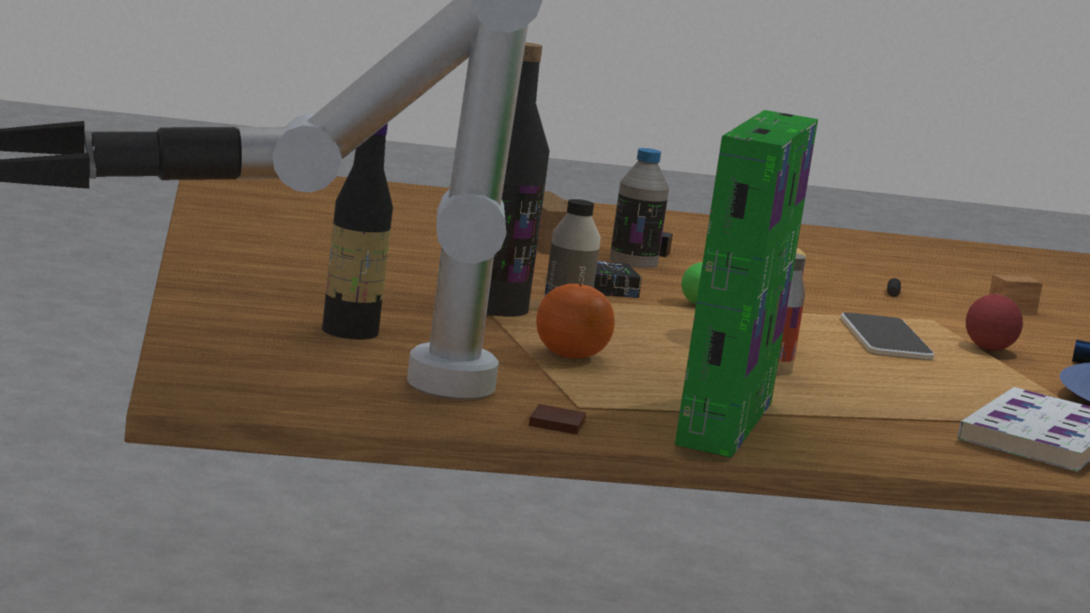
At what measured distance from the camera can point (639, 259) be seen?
2.644 meters

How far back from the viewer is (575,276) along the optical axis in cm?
235.5

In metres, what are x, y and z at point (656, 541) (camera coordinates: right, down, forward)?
(0.188, 0.394, 3.466)

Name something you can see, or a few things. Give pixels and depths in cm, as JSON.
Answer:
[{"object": "phone", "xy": [886, 336], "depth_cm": 242.0}, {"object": "box", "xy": [745, 280], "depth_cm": 188.4}]

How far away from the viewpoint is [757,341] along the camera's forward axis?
1.936m

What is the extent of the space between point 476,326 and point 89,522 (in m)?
1.421

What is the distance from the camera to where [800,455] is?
6.451 feet

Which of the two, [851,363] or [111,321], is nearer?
[851,363]

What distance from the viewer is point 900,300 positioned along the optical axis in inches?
104.83

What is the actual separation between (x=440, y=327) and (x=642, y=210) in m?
0.686

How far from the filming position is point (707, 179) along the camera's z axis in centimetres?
683.2

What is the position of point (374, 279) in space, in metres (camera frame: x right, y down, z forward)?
(-0.177, -0.028, 2.144)

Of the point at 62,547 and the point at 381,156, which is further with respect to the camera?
the point at 62,547

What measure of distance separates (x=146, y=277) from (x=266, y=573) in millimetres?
1716

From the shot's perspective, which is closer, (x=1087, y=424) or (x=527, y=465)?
(x=527, y=465)

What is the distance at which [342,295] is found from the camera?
2141 mm

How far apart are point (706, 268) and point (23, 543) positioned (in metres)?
1.579

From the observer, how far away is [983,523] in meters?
3.782
